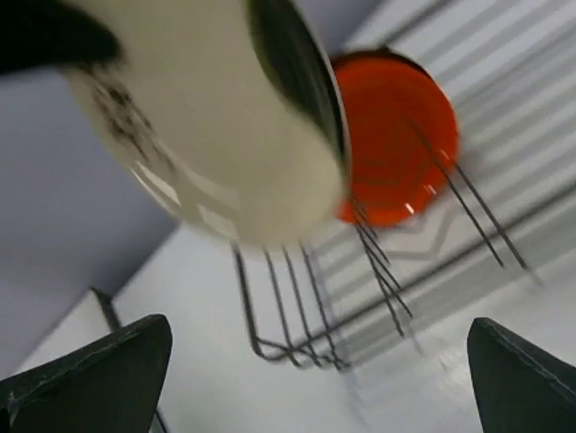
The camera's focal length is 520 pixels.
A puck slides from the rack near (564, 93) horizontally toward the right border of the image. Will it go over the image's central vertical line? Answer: no
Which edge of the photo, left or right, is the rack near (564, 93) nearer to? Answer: right
